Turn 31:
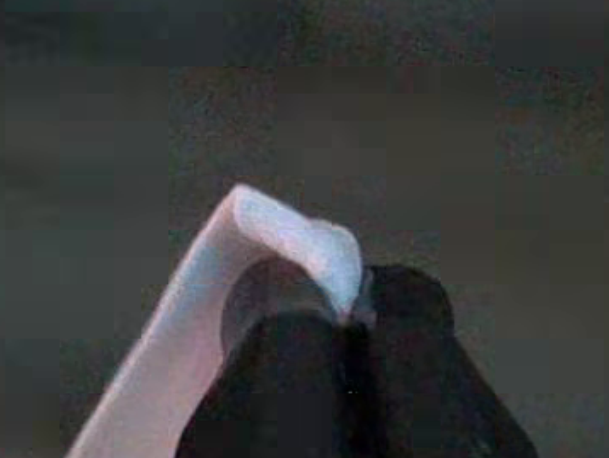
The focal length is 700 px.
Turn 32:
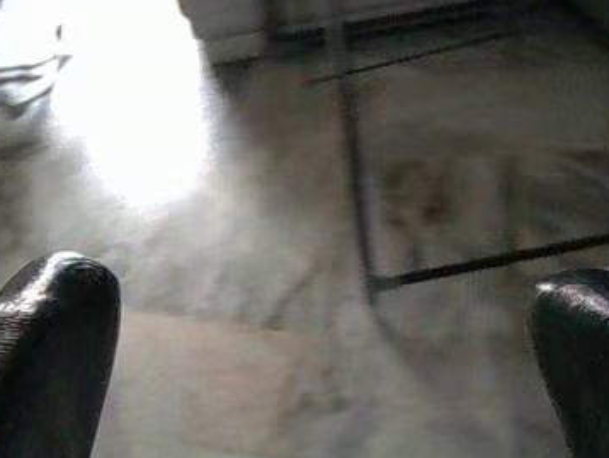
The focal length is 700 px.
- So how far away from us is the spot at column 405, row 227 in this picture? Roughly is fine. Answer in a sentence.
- The camera is separated from the spot at column 405, row 227 by 108 centimeters.
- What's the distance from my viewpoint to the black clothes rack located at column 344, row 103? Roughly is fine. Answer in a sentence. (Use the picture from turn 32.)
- Measured from the camera, the black clothes rack located at column 344, row 103 is 86 centimeters away.
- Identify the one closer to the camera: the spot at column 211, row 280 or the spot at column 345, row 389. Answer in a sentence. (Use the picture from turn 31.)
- Of the spot at column 211, row 280 and the spot at column 345, row 389, the one in front from the camera's view is the spot at column 345, row 389.
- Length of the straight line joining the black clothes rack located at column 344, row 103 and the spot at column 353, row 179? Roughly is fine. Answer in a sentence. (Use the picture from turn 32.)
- The Euclidean distance from the black clothes rack located at column 344, row 103 to the spot at column 353, row 179 measures 10 centimeters.
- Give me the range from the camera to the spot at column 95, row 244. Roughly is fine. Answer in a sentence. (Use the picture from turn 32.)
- The picture puts the spot at column 95, row 244 at a depth of 111 centimeters.
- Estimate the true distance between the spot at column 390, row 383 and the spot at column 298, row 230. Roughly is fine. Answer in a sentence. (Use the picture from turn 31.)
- The direct distance between the spot at column 390, row 383 and the spot at column 298, row 230 works out to 3 centimeters.
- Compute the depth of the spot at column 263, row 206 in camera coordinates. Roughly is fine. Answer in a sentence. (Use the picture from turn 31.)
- From the look of it, the spot at column 263, row 206 is 9 centimeters from the camera.
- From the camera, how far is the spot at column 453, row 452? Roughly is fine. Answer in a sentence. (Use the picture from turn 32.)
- In camera coordinates, the spot at column 453, row 452 has a depth of 81 centimeters.
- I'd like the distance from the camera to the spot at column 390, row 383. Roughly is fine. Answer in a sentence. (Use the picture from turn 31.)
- The picture puts the spot at column 390, row 383 at a depth of 7 centimeters.
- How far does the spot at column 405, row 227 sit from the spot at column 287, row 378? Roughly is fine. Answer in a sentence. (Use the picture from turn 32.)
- The 3D distance between the spot at column 287, row 378 and the spot at column 405, row 227 comes to 33 centimeters.
